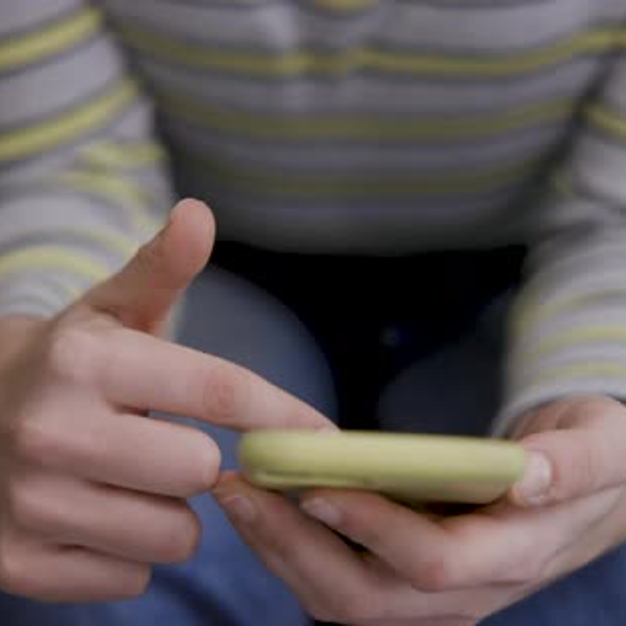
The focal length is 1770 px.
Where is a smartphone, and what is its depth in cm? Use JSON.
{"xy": [384, 464], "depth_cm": 52.7}
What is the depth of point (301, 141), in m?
0.761
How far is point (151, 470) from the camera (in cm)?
59.8
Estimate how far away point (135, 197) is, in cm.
78.0
